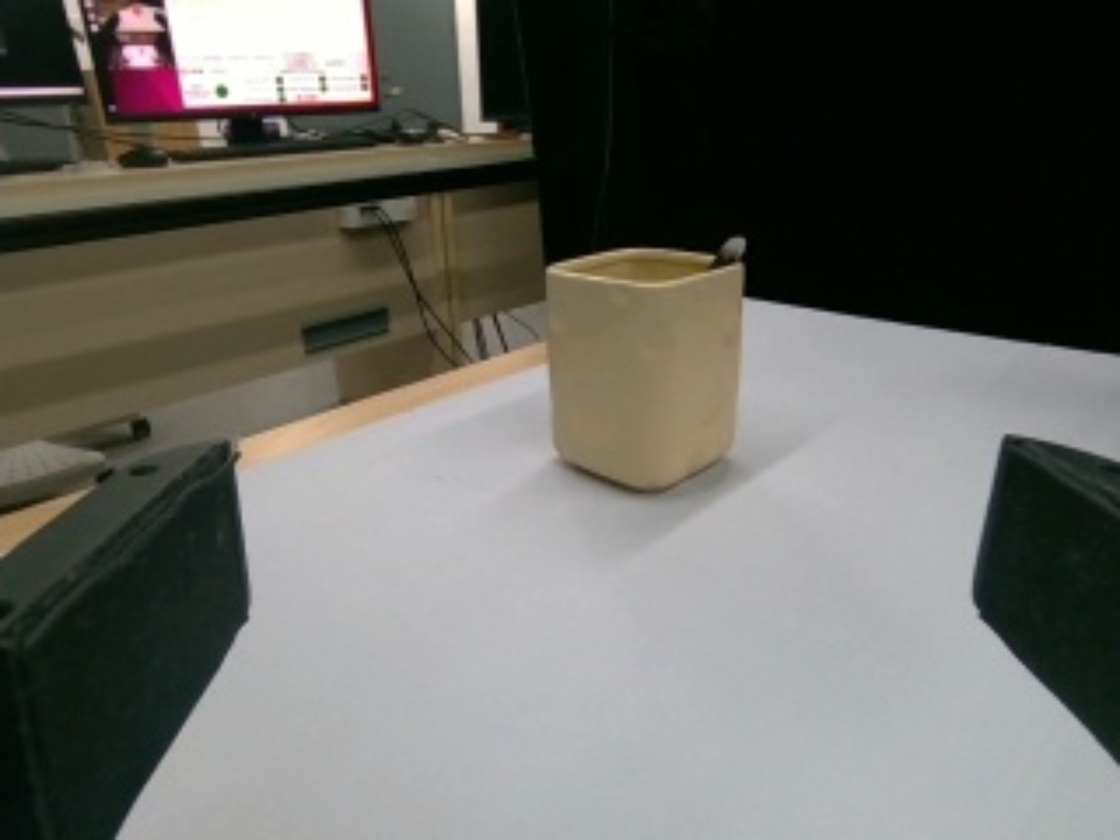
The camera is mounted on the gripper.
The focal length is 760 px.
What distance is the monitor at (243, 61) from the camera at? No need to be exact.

165 cm

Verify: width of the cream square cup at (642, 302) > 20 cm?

no

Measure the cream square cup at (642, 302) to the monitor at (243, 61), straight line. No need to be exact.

163 cm

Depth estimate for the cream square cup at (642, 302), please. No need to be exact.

35 cm

